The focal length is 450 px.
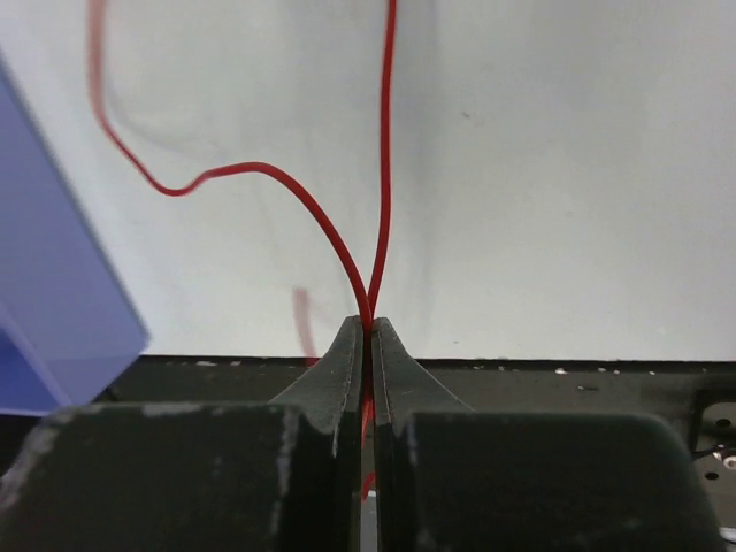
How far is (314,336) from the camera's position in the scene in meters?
0.284

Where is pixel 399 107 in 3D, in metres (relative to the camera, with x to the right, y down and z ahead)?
(0.012, -0.077, 0.202)

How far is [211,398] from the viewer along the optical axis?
341 mm

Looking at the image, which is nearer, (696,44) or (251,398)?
(696,44)

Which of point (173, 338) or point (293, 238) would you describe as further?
point (173, 338)

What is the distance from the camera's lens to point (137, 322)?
0.317 metres

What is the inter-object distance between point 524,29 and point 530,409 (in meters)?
0.199

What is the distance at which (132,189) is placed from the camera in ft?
0.865

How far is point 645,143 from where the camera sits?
18.3cm

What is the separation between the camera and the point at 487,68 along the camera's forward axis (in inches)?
7.28

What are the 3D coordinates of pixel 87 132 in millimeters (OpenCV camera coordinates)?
(-162, -83, 253)

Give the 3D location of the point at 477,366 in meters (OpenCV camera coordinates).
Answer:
(0.061, 0.051, 0.261)

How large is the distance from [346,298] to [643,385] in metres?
0.168

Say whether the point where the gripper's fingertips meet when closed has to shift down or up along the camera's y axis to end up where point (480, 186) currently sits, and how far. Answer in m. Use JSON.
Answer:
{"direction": "up", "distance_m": 0.060}

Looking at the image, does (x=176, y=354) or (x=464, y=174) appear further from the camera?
(x=176, y=354)

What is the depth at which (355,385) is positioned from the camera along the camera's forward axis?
90 millimetres

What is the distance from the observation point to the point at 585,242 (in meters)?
0.210

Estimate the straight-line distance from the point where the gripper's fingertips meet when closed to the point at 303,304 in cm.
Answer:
13.0

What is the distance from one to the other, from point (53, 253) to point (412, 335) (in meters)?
0.217

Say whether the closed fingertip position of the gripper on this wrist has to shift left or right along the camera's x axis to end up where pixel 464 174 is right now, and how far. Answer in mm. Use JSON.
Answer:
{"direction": "right", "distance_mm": 44}

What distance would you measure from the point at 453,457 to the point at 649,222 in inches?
8.13

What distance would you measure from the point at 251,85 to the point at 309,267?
0.099m

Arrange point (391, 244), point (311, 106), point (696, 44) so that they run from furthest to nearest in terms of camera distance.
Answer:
point (391, 244) → point (311, 106) → point (696, 44)

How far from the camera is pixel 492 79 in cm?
18.7

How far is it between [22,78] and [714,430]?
0.419 meters

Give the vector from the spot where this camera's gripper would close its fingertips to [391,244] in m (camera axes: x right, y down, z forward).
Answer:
(0.011, -0.035, 0.088)

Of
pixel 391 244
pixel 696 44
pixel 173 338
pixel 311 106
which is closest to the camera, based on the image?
pixel 696 44
